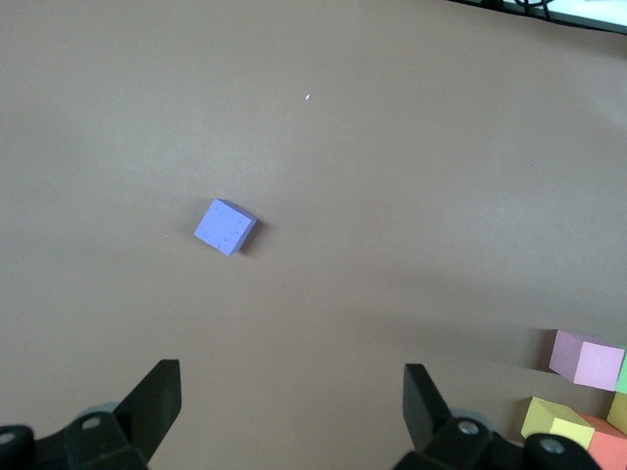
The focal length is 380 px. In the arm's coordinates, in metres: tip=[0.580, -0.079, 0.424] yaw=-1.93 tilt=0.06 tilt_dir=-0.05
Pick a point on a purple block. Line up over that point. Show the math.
Purple block: at (225, 227)
Spot straight below the gripper: (315, 269)
Error right in the picture: about -0.123 m
Error up in the picture: about 0.068 m
Picture right, in the arm's axes = (cos(yaw), sin(yaw)) = (cos(-1.93), sin(-1.93)) = (-0.352, -0.936)
Picture up, in the arm's axes = (-sin(yaw), cos(yaw)) = (0.936, -0.352)
Move = error right * picture right + error up * picture up = -0.123 * (-0.352, -0.936) + 0.068 * (0.936, -0.352) = (0.107, 0.091) m
New position = tip + move = (0.580, -0.079) + (0.107, 0.091) = (0.687, 0.012) m
Distance to move = sqrt(0.107^2 + 0.091^2) = 0.140 m
Lined up before moving (within 0.02 m)? 0.140 >= 0.02, so no
